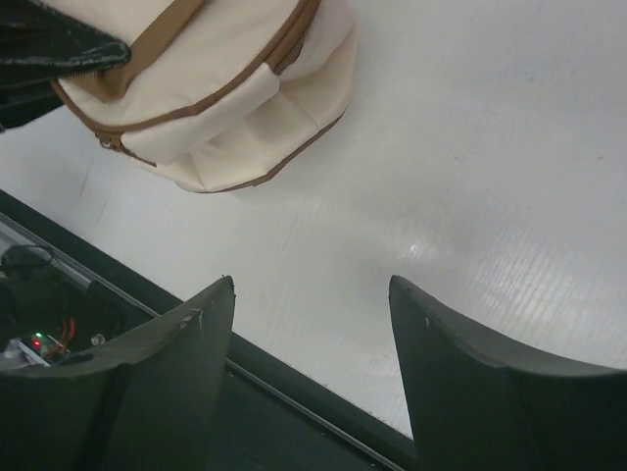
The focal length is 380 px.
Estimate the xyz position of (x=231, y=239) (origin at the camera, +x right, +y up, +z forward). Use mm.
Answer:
(-82, -2, 376)

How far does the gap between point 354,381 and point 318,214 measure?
0.494 feet

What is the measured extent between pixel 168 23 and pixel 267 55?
0.191 feet

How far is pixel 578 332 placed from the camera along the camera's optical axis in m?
0.289

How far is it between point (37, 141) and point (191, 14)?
1.302ft

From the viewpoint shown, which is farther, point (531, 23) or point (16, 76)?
point (531, 23)

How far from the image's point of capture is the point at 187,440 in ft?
0.311

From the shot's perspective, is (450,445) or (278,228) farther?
(278,228)

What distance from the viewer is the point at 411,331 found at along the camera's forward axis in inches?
4.61

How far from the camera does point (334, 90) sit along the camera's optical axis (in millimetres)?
271

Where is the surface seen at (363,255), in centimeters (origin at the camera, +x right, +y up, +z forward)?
(4.3, -1.6, 33.7)

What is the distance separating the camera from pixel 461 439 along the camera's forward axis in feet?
0.255

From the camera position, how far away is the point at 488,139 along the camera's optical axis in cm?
31.4

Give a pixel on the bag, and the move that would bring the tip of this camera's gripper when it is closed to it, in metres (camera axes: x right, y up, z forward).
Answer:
[217,88], offset (-0.046, 0.090, 0.037)

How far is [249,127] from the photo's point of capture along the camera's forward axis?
24.1 centimetres

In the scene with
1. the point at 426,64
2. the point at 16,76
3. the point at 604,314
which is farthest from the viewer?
the point at 426,64

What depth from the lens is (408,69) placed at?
1.096 feet

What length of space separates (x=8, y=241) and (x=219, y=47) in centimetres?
46.0
